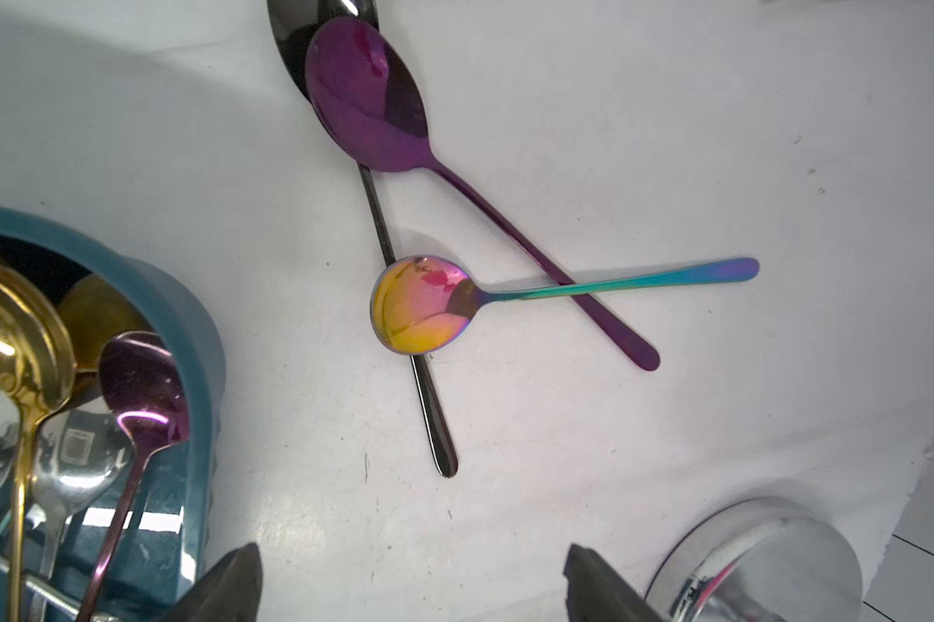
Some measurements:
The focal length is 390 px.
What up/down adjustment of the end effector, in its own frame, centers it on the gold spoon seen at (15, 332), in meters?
Up: 0.037 m.
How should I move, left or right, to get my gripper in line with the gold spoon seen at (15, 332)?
Left.
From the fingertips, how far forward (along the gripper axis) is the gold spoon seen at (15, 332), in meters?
Approximately 0.049 m.
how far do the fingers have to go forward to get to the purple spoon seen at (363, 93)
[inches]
Approximately 4.0 in.
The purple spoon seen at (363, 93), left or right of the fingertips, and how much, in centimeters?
Left: 1.9 cm.
